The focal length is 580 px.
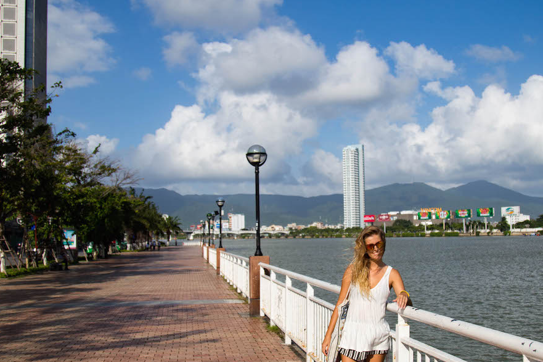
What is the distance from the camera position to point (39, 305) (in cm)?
1427

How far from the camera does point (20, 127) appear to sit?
22.6 metres

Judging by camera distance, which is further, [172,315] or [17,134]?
[17,134]

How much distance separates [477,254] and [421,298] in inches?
1734

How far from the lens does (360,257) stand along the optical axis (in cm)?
412

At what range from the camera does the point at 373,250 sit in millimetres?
4068

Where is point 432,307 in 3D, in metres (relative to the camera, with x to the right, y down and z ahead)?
(5.08, 3.98, 17.77)

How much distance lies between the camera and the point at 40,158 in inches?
1075

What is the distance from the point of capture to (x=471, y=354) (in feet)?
34.9

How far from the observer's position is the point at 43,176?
1045 inches

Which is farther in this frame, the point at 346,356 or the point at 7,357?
the point at 7,357

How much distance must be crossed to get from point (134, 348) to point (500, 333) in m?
6.77

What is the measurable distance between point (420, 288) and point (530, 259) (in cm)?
2914

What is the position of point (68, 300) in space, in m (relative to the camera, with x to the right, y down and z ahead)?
(-5.37, 3.18, 15.56)

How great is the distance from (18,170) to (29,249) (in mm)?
6698

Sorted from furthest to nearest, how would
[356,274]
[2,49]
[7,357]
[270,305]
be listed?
[2,49]
[270,305]
[7,357]
[356,274]

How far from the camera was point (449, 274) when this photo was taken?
32932 millimetres

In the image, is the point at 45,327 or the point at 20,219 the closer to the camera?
the point at 45,327

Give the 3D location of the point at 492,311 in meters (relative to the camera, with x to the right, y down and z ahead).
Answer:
(6.92, 4.08, 17.62)

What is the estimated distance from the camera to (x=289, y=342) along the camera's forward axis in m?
8.51

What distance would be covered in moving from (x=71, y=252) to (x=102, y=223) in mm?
2847

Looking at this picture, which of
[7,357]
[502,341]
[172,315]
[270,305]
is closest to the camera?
[502,341]

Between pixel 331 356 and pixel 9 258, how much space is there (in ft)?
106
